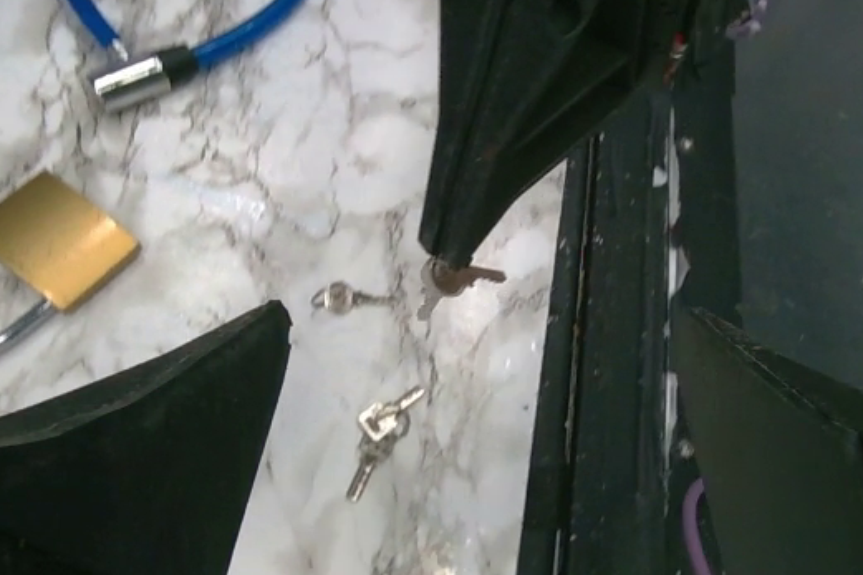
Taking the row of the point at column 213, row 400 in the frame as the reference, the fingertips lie above it.
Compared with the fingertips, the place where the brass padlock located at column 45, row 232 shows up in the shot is higher.
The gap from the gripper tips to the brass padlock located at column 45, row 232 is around 299 millimeters.
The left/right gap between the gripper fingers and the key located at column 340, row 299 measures 94 millimeters to the left.
